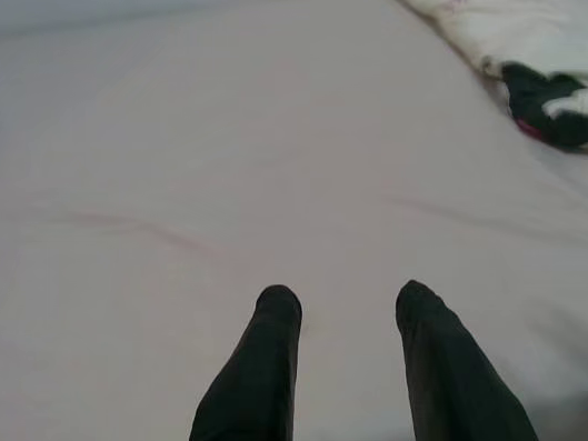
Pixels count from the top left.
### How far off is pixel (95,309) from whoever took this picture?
Somewhere near 17.4 in.

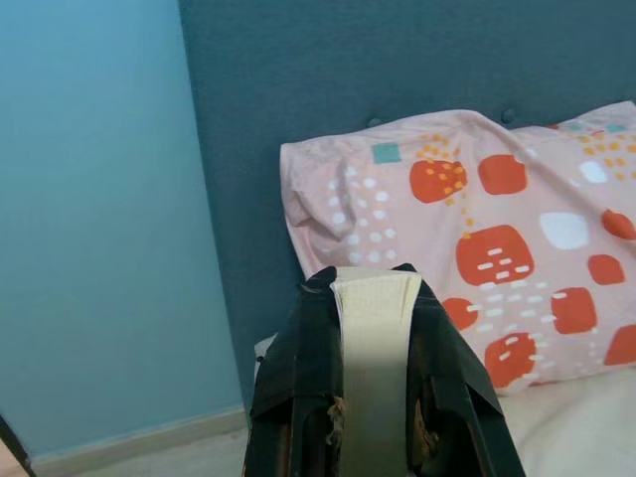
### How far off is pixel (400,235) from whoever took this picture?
Somewhere near 17.0 in.

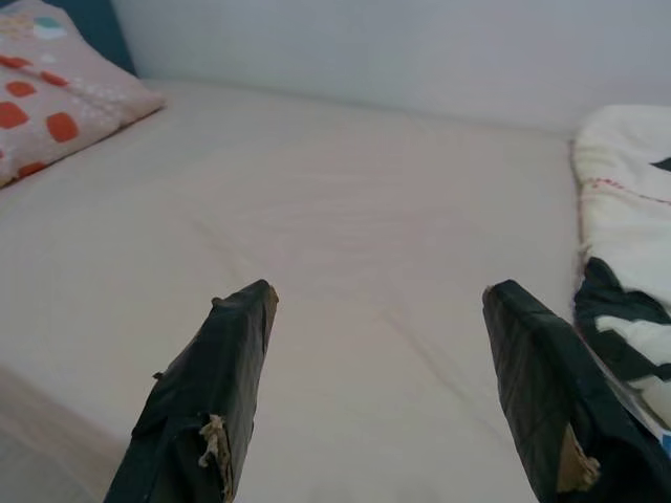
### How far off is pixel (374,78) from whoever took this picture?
Somewhere near 37.4 in.

